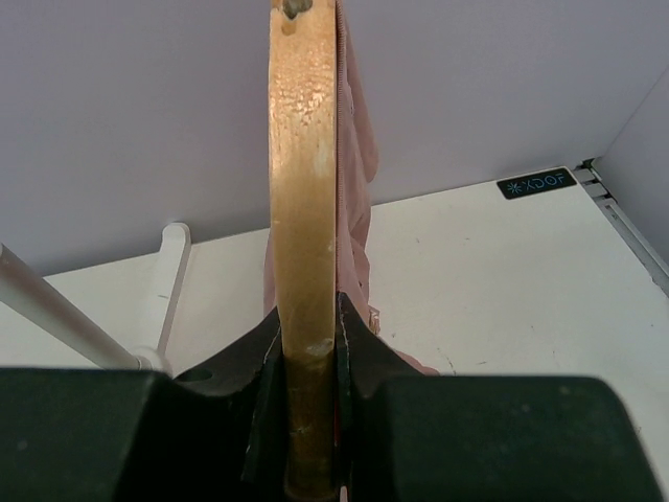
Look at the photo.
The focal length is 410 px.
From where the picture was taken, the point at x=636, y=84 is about 49.7 cm away.
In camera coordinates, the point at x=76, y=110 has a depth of 35.6 cm.
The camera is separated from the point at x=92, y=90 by 34.7 cm.
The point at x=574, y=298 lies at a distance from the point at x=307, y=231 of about 48.3 cm.
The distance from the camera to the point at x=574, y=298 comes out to 47.4 cm.
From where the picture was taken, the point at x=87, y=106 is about 35.6 cm away.
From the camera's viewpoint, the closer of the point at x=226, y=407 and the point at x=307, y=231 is the point at x=226, y=407.
